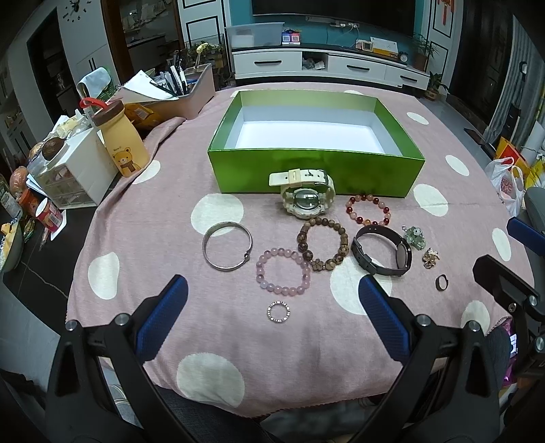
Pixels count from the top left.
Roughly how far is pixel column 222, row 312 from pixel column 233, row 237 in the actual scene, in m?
Straight line: 0.090 meters.
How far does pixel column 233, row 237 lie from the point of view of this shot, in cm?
Around 24.5 centimeters.
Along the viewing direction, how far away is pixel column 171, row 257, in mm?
Estimated at 230 millimeters.
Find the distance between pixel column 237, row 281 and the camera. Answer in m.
0.212 meters or so.
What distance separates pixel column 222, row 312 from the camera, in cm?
I'd say 19.1 centimeters.
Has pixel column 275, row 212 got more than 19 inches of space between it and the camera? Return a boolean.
False
